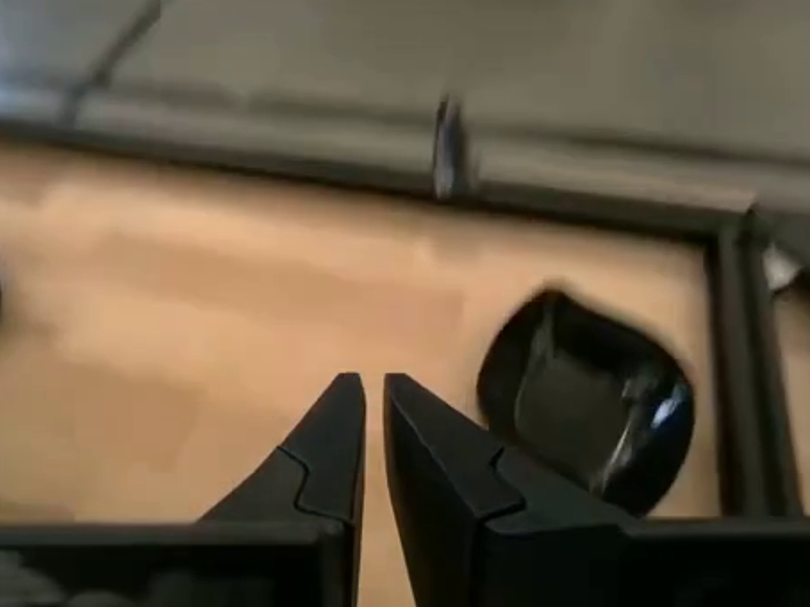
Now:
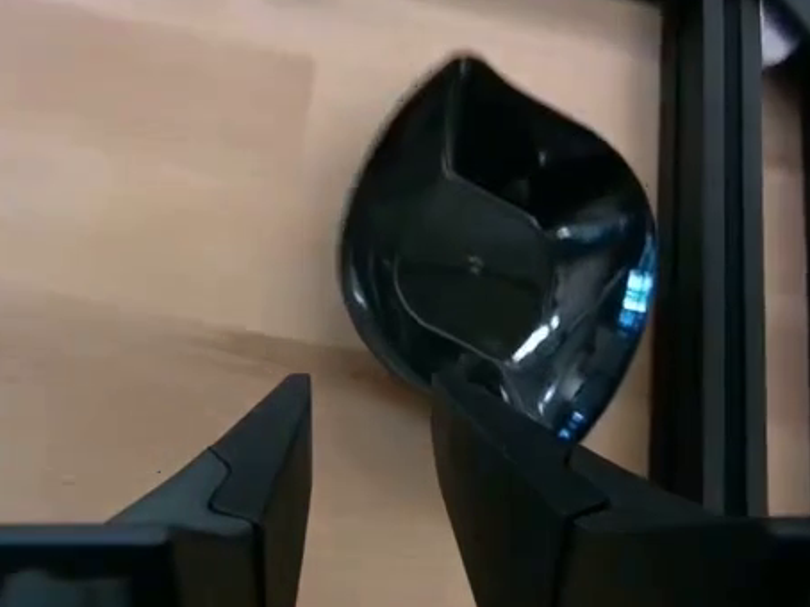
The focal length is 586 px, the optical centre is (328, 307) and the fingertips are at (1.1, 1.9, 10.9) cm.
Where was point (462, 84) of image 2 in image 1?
[552, 306]
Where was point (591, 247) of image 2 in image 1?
[636, 401]
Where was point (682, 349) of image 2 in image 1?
[734, 472]
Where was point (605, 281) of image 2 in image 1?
[644, 421]
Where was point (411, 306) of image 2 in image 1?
[522, 425]
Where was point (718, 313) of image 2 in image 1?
[756, 447]
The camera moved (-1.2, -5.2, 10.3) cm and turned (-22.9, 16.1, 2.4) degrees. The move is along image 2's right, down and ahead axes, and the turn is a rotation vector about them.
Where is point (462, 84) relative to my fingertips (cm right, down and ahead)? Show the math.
Same point in image 1: (552, 306)
Lens distortion: small
With the camera's turn undone = (552, 306) rotated by (22.9, -16.1, -2.4) degrees = (381, 59)
Disparity in x = 381 - 462 = -81 px
Pixels from centre = 381 - 328 = 53 px
Depth = (focal length * move right - pixels from centre * move ahead) / disparity = (586 * (-1.2) - 53 * 10.3) / (-81) = (-703.2 - 545.9) / (-81) = -1249.1 / (-81) = 15.4 cm
Right of the camera = (x - centre x) * depth / focal length = (462 - 328) * 15.4 / 586 = 3.5 cm
Down from the camera = (y - centre y) * depth / focal length = (84 - 307) * 15.4 / 586 = -5.9 cm
Offset = (right, down, depth) - fingertips = (3.5, -5.9, 15.4) - (1.1, 1.9, 10.9) = (2.4, -7.8, 4.5) cm
If I closed now, would that point be between the fingertips? no
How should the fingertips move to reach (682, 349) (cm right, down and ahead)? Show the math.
Same point in image 1: (734, 472)
Lens distortion: small
With the camera's turn undone = (734, 472) rotated by (22.9, -16.1, -2.4) degrees = (519, 215)
Disparity in x = 519 - 682 = -163 px
Pixels from centre = 519 - 328 = 191 px
Depth = (focal length * move right - pixels from centre * move ahead) / disparity = (586 * (-1.2) - 191 * 10.3) / (-163) = (-703.2 - 1967.3) / (-163) = -2670.5 / (-163) = 16.4 cm
Right of the camera = (x - centre x) * depth / focal length = (682 - 328) * 16.4 / 586 = 9.9 cm
Down from the camera = (y - centre y) * depth / focal length = (349 - 307) * 16.4 / 586 = 1.2 cm
Offset = (right, down, depth) - fingertips = (9.9, 1.2, 16.4) - (1.1, 1.9, 10.9) = (8.8, -0.7, 5.5) cm
If I closed now, would that point be between the fingertips? no
